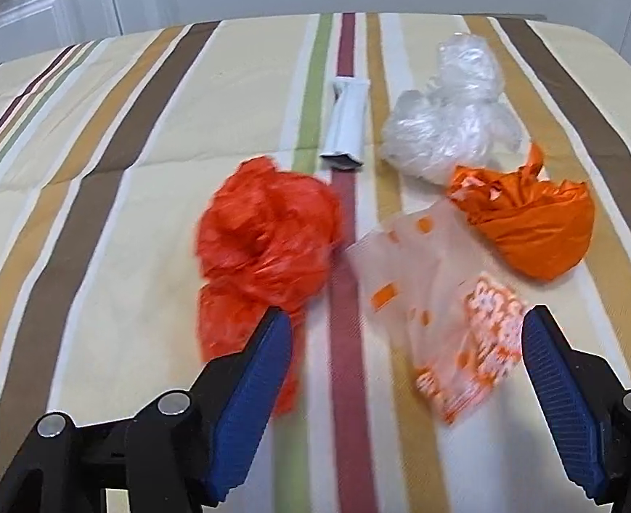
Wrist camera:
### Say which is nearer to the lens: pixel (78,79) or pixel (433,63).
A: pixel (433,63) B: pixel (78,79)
A

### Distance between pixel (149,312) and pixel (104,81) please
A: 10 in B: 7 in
A

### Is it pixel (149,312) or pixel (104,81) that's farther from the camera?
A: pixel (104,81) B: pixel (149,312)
A

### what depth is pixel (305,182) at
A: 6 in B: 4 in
A

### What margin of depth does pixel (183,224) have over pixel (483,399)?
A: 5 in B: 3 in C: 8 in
B

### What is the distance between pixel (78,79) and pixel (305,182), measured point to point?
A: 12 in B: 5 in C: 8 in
A

